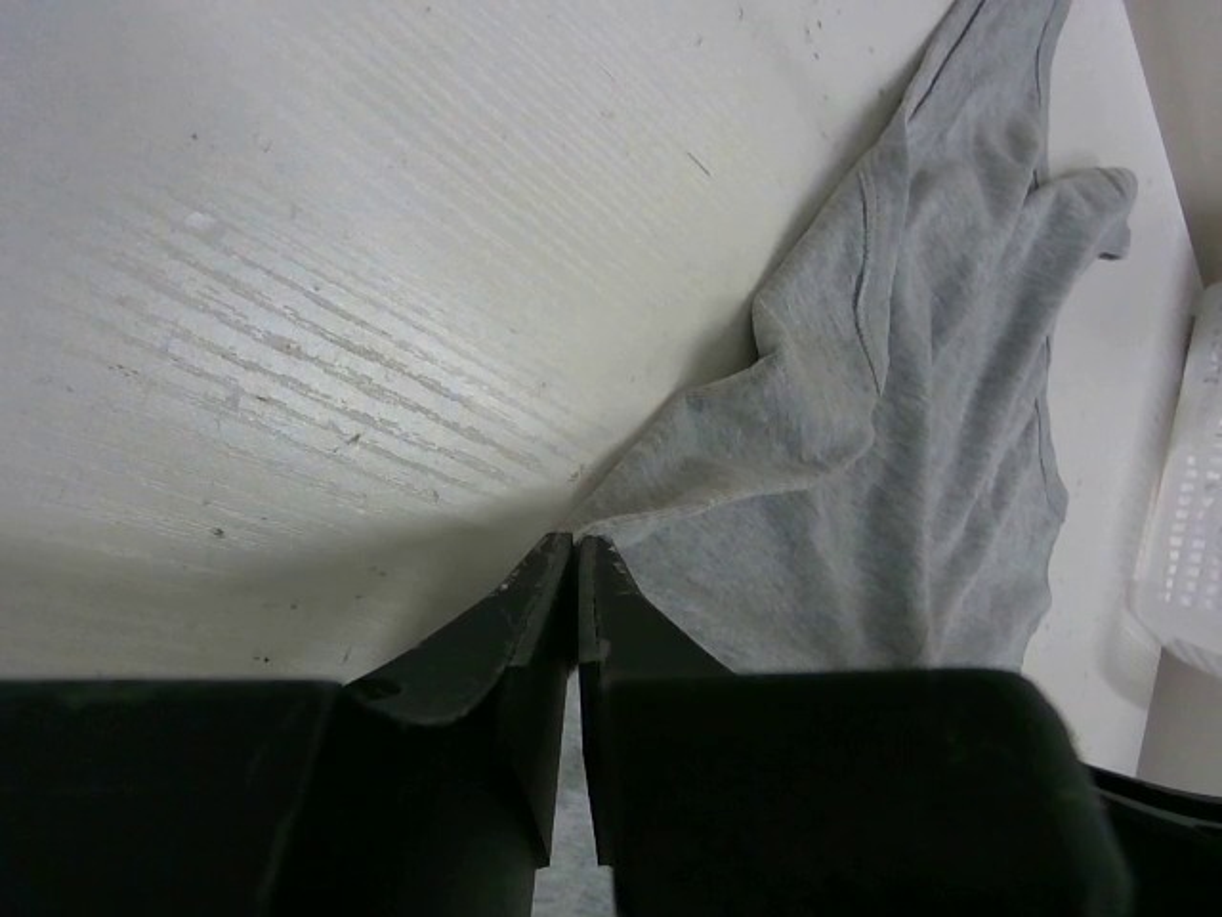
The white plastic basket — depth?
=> around 20.7 in
